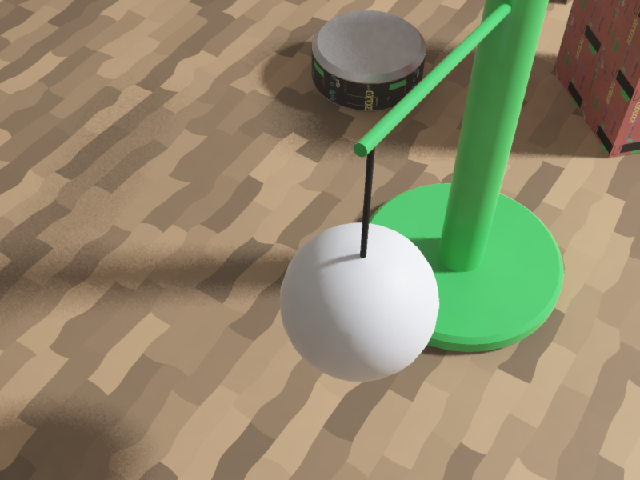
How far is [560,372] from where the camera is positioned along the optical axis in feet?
1.561

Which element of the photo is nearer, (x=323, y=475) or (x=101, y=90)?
(x=323, y=475)

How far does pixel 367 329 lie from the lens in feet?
1.041

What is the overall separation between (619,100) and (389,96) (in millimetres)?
158

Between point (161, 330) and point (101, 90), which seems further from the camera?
point (101, 90)

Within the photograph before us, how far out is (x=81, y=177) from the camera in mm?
571

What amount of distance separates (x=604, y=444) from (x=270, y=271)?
0.715ft

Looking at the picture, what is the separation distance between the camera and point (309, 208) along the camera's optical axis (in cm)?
55.4

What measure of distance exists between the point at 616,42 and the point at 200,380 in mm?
347

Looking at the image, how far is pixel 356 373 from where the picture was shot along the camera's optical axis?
1.084 feet

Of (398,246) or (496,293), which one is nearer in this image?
(398,246)

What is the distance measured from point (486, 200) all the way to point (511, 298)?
7.1cm

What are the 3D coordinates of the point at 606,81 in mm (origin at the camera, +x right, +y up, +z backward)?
(197, 109, -570)

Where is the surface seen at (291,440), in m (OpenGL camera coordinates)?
(-0.015, -0.108, -0.448)

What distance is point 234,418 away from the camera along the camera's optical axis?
0.456m

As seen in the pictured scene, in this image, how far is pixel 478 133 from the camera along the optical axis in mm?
418

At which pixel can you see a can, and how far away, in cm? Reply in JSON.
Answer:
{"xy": [367, 60], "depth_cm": 59.9}

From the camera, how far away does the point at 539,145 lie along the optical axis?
1.950ft
